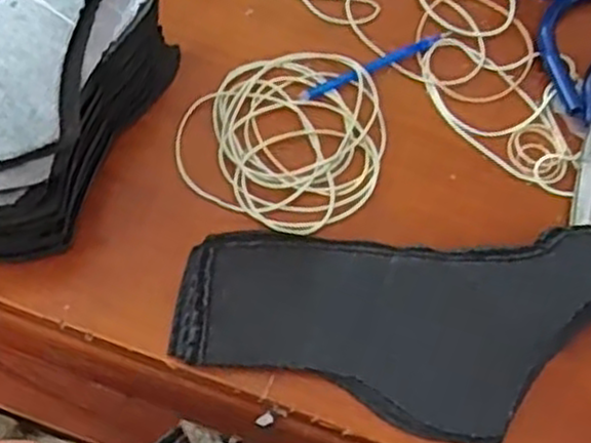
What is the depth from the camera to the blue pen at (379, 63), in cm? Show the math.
Edge pixels: (301, 98), (441, 36)
Real size parallel to the image plane ~ 9.0 cm
Apparent size = sqrt((441 - 301)**2 + (98 - 36)**2) = 153 px
Focal length ~ 780 px
Distance from the camera = focal length * real size / apparent size = 780 * 9.0 / 153 = 45.9 cm
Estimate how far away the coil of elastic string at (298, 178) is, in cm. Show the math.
Edge pixels: (174, 140), (387, 140)
Real size parallel to the image plane ~ 11.7 cm
Apparent size = 387 - 174 = 213 px
Distance from the camera = focal length * real size / apparent size = 780 * 11.7 / 213 = 42.8 cm
